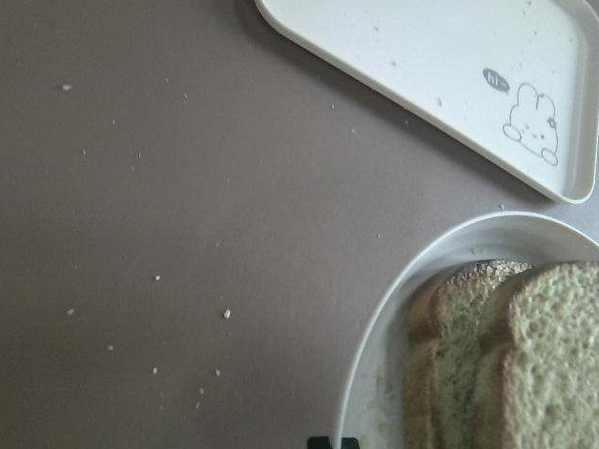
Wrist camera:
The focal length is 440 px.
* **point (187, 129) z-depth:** 0.252 m.
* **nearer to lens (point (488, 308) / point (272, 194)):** Point (488, 308).
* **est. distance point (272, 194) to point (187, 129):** 0.061 m.
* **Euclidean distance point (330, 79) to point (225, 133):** 0.087 m.
